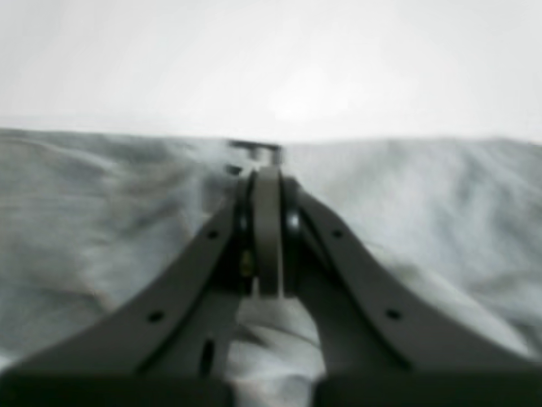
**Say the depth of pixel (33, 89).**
10.0 in

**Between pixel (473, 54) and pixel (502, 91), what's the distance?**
1.4 in

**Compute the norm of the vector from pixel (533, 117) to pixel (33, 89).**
15.4 in

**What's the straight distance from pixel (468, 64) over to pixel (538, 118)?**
2.6 in

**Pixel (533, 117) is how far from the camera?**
8.9 in

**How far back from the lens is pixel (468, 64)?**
9.3 in

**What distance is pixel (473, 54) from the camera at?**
9.4 in

